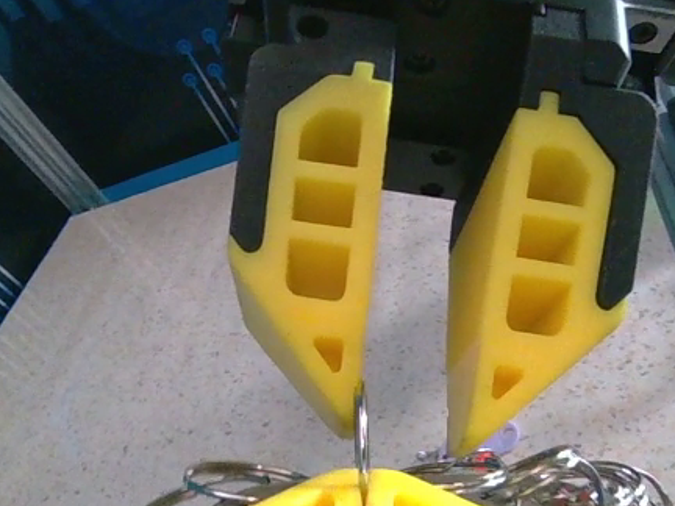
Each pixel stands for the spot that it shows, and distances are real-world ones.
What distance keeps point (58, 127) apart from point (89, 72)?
0.354 feet

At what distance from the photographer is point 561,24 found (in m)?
0.115

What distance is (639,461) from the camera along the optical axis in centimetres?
30.2

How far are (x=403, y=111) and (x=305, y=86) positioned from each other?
4.0 centimetres

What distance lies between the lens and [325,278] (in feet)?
0.372

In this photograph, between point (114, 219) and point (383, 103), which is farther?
point (114, 219)

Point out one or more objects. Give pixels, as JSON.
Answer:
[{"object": "thin grey keyring", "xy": [361, 430]}]

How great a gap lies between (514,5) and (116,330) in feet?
1.862

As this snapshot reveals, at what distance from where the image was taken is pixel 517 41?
0.405 ft

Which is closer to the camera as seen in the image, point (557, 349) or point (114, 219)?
point (557, 349)

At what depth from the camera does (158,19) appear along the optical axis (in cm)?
72.4

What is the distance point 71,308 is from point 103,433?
222 mm

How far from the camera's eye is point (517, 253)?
0.116 meters

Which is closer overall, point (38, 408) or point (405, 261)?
point (405, 261)

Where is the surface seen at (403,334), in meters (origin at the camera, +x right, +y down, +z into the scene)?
(0.048, 0.059, 0.437)

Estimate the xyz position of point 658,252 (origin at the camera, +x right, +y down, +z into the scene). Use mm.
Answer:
(211, -1, 391)

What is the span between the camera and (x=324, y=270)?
0.112m

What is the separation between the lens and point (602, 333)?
10.6cm
